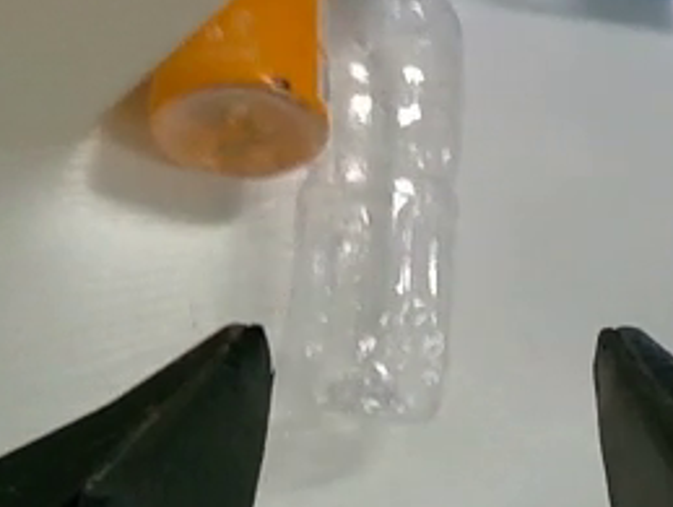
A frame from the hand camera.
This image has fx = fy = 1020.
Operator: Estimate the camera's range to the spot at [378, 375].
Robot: 41.9 cm.
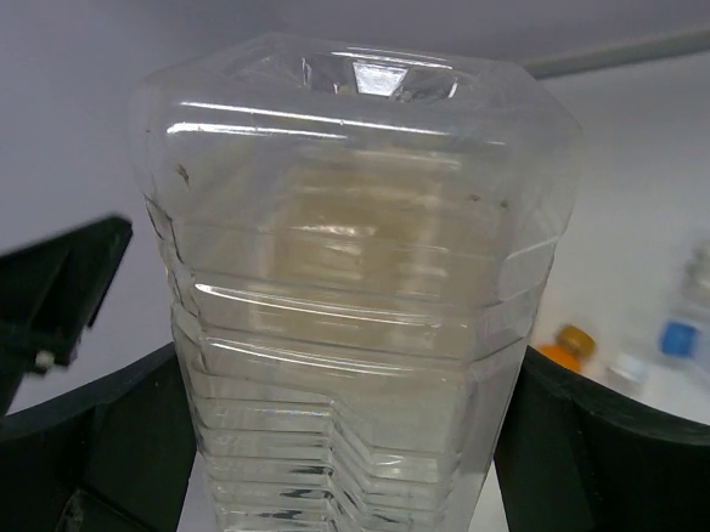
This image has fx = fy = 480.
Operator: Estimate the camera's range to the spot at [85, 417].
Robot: 8.2 cm.
